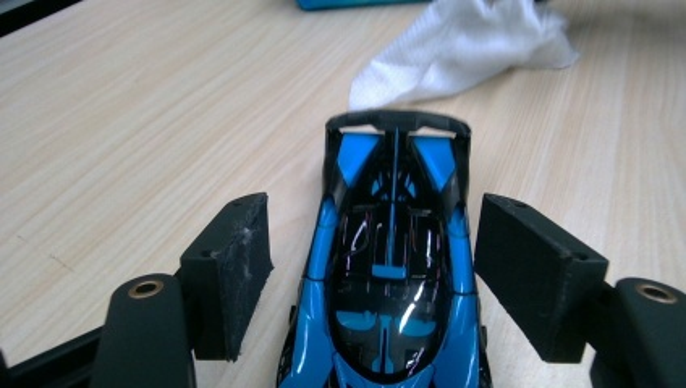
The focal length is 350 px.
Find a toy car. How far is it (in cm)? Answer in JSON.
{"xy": [387, 330], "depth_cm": 11.5}
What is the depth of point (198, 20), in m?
0.322
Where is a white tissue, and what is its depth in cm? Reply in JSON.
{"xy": [473, 37], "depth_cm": 22.3}
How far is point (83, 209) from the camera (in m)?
0.189
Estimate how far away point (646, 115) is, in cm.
21.0
